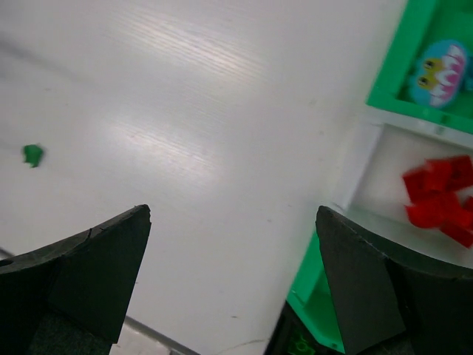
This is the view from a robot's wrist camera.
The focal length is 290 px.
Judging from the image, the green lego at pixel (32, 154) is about 3.4 cm long.
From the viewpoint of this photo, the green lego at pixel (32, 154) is 41.6 cm away.
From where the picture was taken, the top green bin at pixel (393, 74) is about 26.9 cm away.
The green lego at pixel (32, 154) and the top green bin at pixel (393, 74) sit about 47.3 cm from each other.
